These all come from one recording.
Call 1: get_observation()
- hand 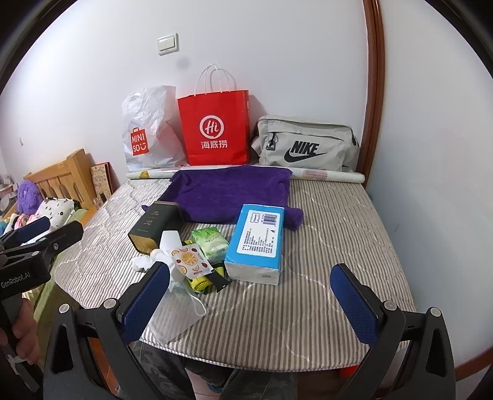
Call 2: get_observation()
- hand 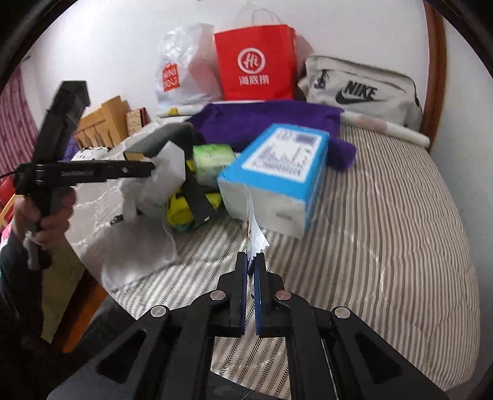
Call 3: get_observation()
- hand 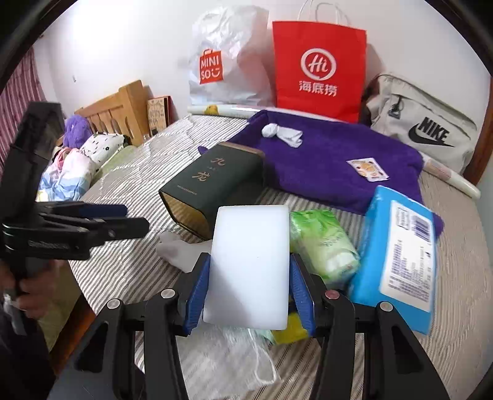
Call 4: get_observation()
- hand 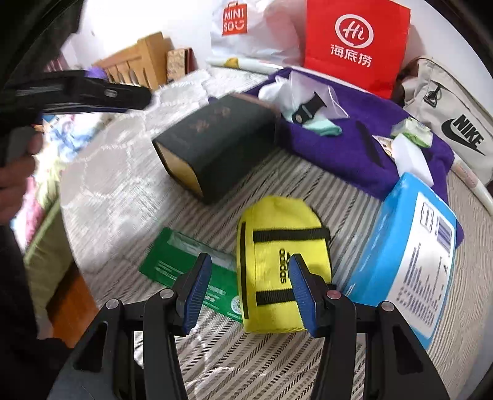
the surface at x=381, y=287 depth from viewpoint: 9.2 centimeters
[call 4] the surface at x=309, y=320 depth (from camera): 7.0 centimeters
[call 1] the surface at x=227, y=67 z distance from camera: 55.2 centimeters
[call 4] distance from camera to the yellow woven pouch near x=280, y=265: 13.6 centimeters
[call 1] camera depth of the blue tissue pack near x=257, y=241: 32.4 centimeters
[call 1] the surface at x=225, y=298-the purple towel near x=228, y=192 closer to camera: the surface at x=225, y=298
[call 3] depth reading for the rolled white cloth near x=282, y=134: 35.5 centimeters
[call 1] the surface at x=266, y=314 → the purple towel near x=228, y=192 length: 35.9 centimeters
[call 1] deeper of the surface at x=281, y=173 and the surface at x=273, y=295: the surface at x=281, y=173
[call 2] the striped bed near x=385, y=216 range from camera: 20.1 centimeters
